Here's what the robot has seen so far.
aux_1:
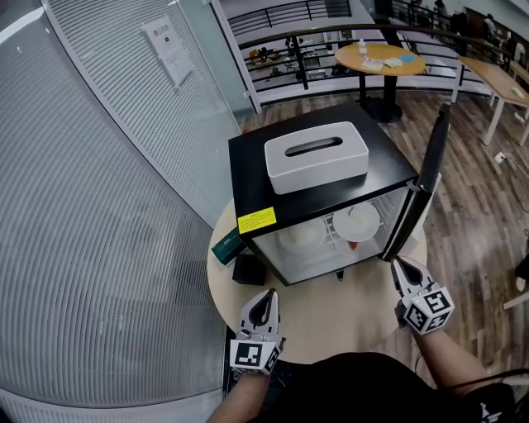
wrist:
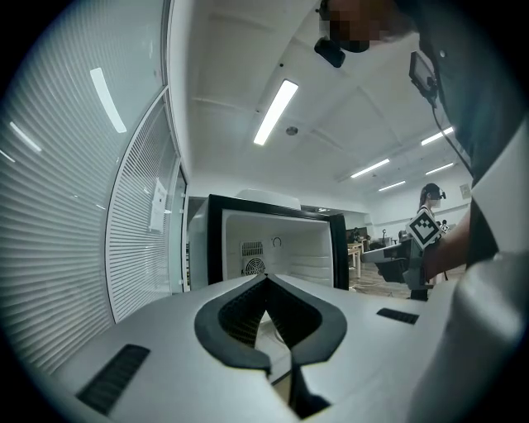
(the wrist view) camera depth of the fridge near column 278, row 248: 0.53 m
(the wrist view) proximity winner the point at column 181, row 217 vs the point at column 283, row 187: The point at column 181, row 217
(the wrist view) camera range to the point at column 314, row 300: 0.06 m
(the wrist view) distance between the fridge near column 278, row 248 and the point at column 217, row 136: 2.94 m
